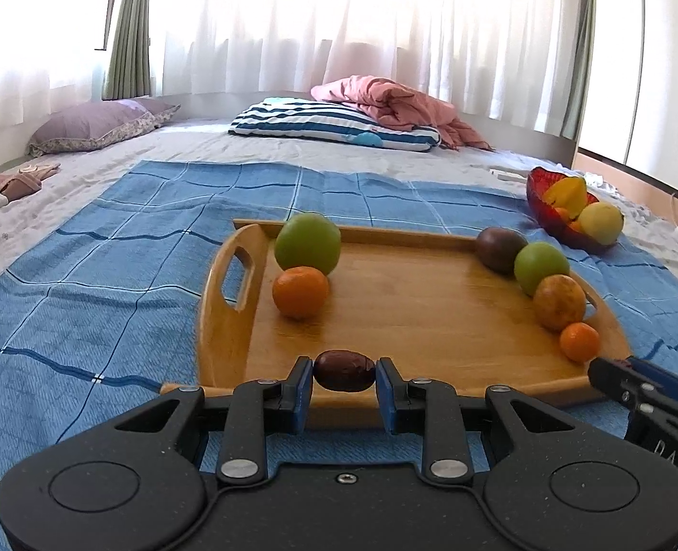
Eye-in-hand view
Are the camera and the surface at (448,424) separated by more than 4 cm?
Yes
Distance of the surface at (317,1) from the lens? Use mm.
Roughly 1291 mm
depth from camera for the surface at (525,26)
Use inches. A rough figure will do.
Roughly 52 in
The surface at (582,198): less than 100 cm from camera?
Yes
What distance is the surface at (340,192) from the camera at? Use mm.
Roughly 572 mm
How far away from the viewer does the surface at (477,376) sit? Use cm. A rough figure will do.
Roughly 24 cm
